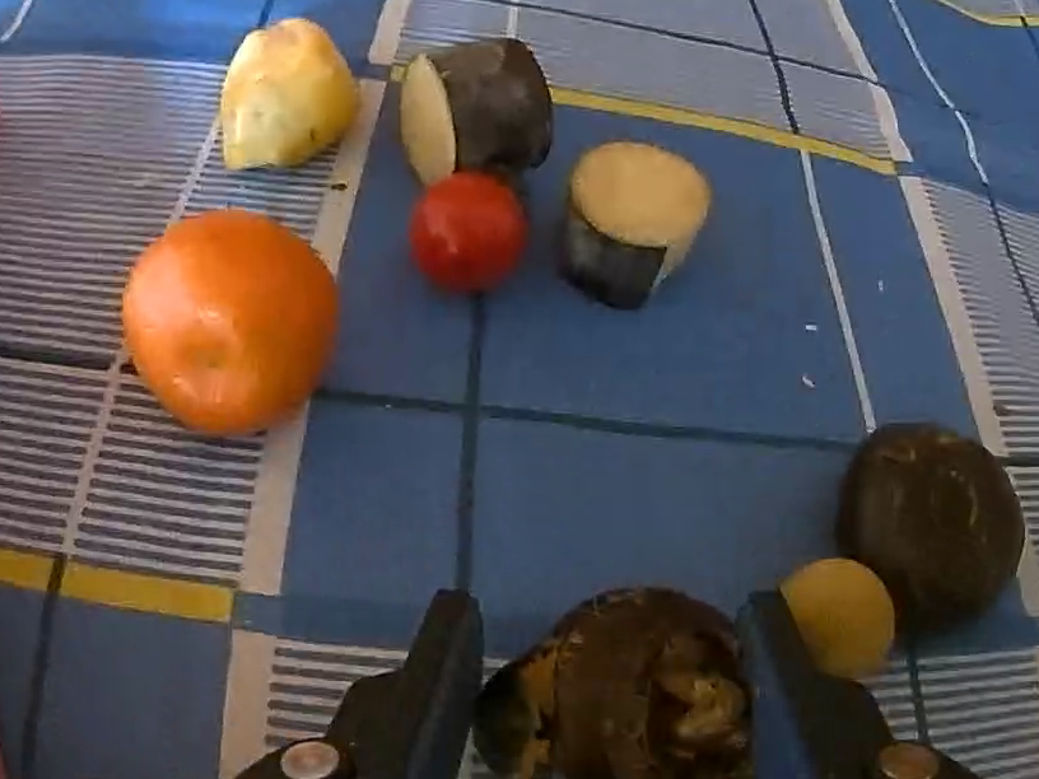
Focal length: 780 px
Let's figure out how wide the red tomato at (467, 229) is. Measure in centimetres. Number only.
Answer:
2.5
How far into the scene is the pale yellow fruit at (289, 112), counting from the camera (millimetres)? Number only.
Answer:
168
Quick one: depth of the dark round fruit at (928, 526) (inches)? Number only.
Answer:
5.8
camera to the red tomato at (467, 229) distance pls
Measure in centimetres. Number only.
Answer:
16.3
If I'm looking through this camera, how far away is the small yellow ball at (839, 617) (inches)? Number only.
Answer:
5.3
